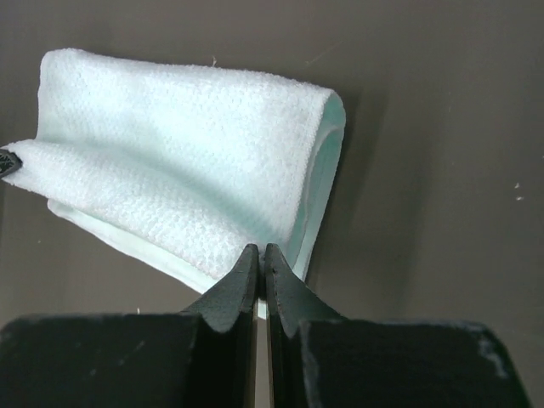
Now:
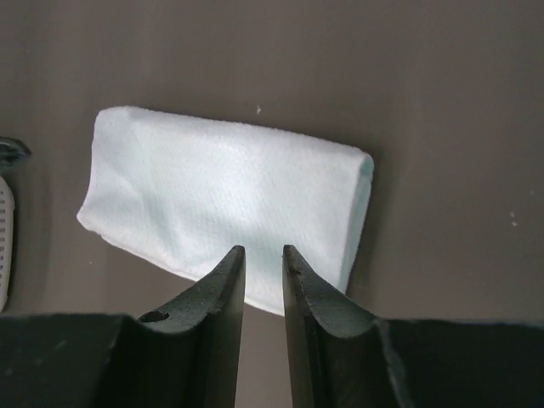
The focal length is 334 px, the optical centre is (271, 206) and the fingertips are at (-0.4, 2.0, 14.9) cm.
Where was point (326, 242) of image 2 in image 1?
[279, 203]
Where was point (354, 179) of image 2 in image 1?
[315, 120]
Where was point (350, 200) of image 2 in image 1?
[308, 146]
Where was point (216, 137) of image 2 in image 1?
[163, 75]
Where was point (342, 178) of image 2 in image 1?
[300, 119]
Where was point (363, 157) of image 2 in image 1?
[327, 94]
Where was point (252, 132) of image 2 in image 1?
[203, 70]
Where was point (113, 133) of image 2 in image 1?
[59, 76]
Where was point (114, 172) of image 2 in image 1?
[59, 121]
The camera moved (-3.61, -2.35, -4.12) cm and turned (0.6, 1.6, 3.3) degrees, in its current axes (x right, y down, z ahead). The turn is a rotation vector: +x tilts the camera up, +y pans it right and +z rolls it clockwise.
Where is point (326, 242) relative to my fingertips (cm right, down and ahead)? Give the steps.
In image 1: (279, 203)
Lens distortion: small
Without the rotation = (279, 203) rotated by (-0.6, -1.6, -3.3) degrees = (270, 206)
Parallax in x = 270 - 326 = -56 px
Pixels from centre = 270 - 271 = -1 px
Depth = (focal length * move right - pixels from centre * move ahead) / parallax = (334 * (-3.61) - (-1) * (-4.12)) / (-56) = (-1205.74 - 4.12) / (-56) = -1209.86 / (-56) = 21.6 cm
Right of the camera = (x - centre x) * depth / focal length = (326 - 271) * 21.6 / 334 = 3.6 cm
Down from the camera = (y - centre y) * depth / focal length = (242 - 206) * 21.6 / 334 = 2.3 cm
From the fingertips = (right, down, depth) - fingertips = (3.6, 2.3, 21.6) - (-0.4, 2.0, 14.9) = (4.0, 0.3, 6.7) cm
Is that point where the fingertips would close? no
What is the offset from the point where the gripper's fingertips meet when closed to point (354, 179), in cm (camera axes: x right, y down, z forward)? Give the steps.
In image 1: (315, 120)
Lens distortion: small
Without the rotation = (315, 120) rotated by (-0.6, -1.6, -3.3) degrees = (301, 122)
Parallax in y = 122 - 179 = -57 px
Pixels from centre = 122 - 206 = -84 px
Depth = (focal length * move down - pixels from centre * move ahead) / parallax = (334 * (-2.35) - (-84) * (-4.12)) / (-57) = (-784.9 - 346.08) / (-57) = -1130.98 / (-57) = 19.8 cm
Right of the camera = (x - centre x) * depth / focal length = (354 - 271) * 19.8 / 334 = 4.9 cm
Down from the camera = (y - centre y) * depth / focal length = (179 - 206) * 19.8 / 334 = -1.6 cm
From the fingertips = (right, down, depth) - fingertips = (4.9, -1.6, 19.8) - (-0.4, 2.0, 14.9) = (5.3, -3.6, 4.9) cm
Is that point where the fingertips would close? no
